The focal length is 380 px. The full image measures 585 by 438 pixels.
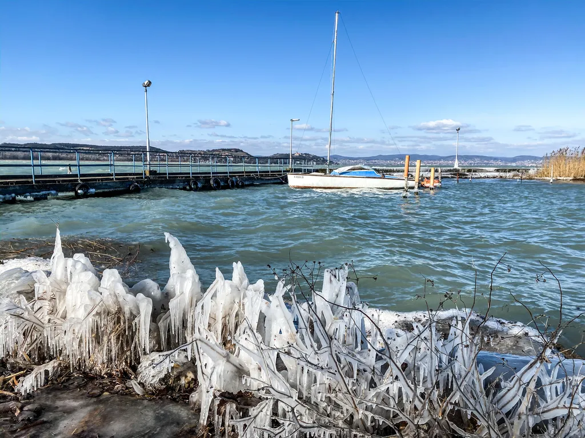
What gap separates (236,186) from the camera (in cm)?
2886

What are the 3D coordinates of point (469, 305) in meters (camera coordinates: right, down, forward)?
(2.67, 1.32, 5.67)

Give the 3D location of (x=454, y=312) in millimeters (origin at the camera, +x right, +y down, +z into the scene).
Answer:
(2143, 1243, 4965)

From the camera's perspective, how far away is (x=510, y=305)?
5.57 m

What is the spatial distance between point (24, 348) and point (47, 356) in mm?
182

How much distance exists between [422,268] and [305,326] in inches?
239

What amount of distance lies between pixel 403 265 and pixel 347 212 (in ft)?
29.6

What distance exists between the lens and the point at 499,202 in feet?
74.2

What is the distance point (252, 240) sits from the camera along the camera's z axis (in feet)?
32.9

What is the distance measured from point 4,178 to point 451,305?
2039 cm

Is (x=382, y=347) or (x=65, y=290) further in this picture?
(x=65, y=290)

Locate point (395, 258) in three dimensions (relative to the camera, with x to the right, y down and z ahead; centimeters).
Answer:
(228, 88, 835)

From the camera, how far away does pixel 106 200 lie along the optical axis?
17.5 meters

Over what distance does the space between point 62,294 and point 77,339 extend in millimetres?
501

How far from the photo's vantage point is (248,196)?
22.8m

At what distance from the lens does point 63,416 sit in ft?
7.71

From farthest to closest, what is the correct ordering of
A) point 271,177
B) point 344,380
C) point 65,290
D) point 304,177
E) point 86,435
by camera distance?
point 271,177, point 304,177, point 65,290, point 86,435, point 344,380

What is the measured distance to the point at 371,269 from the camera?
7461 millimetres

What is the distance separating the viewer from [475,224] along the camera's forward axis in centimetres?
1402

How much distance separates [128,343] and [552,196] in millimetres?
29730

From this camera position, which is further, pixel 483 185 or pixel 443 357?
pixel 483 185

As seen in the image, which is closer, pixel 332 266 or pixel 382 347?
pixel 382 347

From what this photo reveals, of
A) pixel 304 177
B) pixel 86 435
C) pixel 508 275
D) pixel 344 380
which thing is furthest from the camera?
pixel 304 177
